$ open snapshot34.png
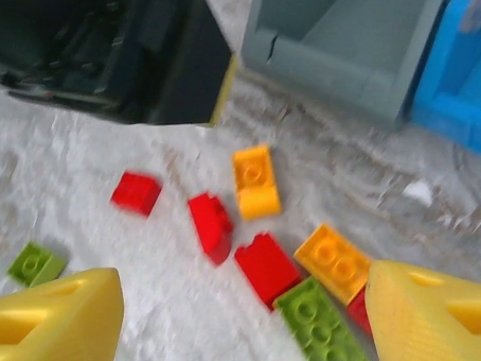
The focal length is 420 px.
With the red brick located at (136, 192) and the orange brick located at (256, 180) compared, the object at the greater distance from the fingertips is the red brick.
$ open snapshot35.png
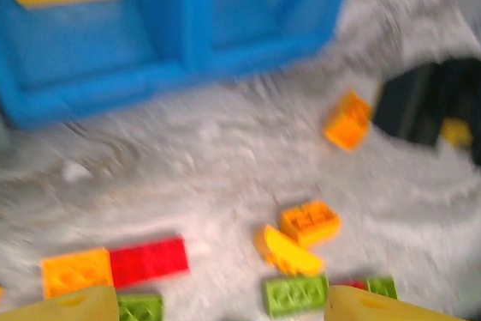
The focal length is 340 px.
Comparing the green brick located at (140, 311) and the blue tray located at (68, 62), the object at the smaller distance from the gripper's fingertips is the green brick.
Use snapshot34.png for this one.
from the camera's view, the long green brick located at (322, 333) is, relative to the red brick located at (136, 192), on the right.
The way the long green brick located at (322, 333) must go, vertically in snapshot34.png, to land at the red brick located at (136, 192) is up.
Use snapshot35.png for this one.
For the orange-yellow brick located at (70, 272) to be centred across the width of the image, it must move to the right.
